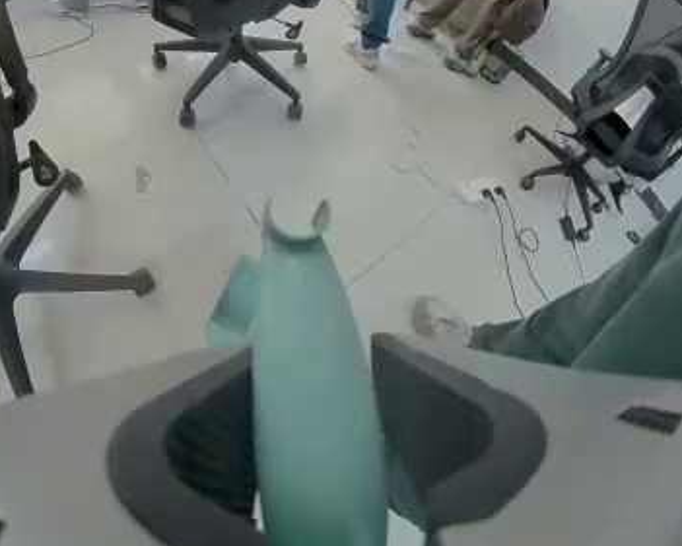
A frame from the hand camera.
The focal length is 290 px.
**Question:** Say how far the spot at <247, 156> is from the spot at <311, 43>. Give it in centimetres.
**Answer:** 118.1 cm.

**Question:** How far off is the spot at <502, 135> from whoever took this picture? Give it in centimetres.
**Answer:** 184.2 cm.

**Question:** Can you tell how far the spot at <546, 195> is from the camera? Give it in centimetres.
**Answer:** 174.3 cm.

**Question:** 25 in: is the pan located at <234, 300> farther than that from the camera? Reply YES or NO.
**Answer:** YES.

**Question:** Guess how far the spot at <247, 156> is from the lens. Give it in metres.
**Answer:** 1.184 m.

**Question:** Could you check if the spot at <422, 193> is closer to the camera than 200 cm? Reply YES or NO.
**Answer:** YES.

